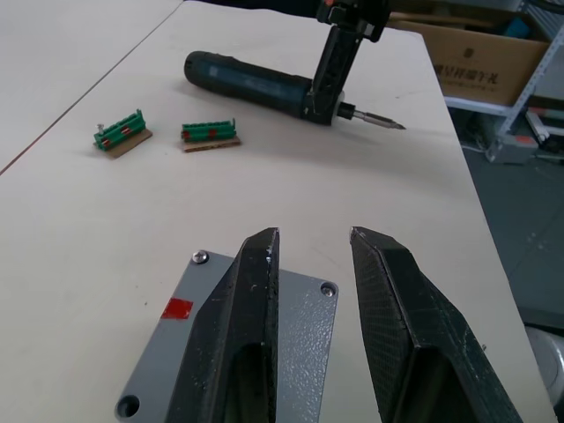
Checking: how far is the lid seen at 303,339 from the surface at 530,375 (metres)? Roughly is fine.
0.15 metres

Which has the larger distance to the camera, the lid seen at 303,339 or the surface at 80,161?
The surface at 80,161

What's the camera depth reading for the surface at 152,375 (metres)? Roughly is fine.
0.13 metres

